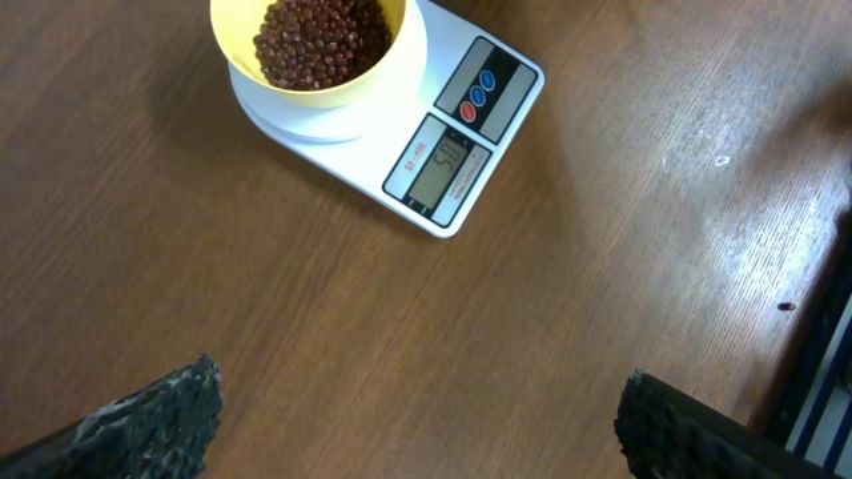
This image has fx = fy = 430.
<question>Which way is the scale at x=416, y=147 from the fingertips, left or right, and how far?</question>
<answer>0.7 cm left</answer>
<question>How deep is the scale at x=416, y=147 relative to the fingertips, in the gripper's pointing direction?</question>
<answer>~23.8 cm</answer>
